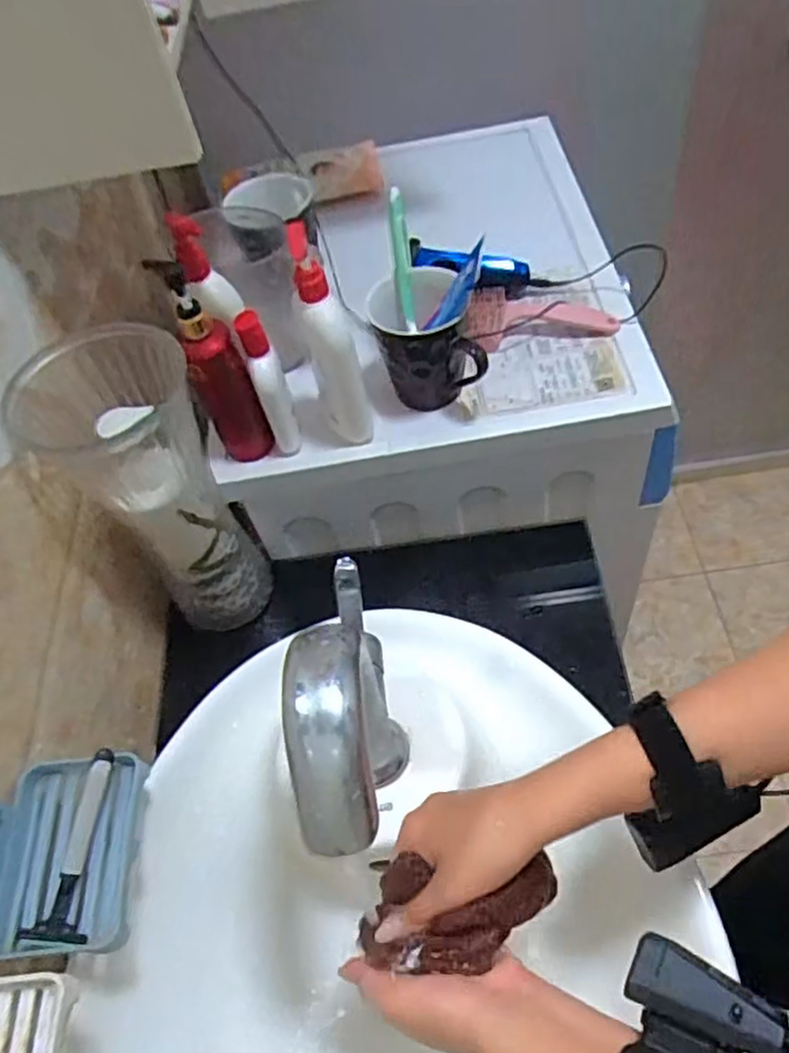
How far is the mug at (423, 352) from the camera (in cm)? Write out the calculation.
Endpoints: (392, 279), (443, 409)
True size: about 13.8 cm
Size in the image = sqrt((443 - 392)^2 + (409 - 279)^2) = 140 px
Focal length: about 700 px
Depth = focal length * true size / size in the image = 700 * 13.8 / 140 = 69.0 cm
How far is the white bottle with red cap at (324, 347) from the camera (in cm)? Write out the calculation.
Endpoints: (294, 223), (360, 445)
True size: about 21.0 cm
Size in the image = sqrt((360 - 294)^2 + (445 - 223)^2) = 232 px
Depth = focal length * true size / size in the image = 700 * 21.0 / 232 = 63.4 cm
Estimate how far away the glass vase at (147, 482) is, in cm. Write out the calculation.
Endpoints: (95, 328), (217, 632)
True size: about 30.8 cm
Size in the image = sqrt((217 - 95)^2 + (632 - 328)^2) = 328 px
Depth = focal length * true size / size in the image = 700 * 30.8 / 328 = 65.7 cm
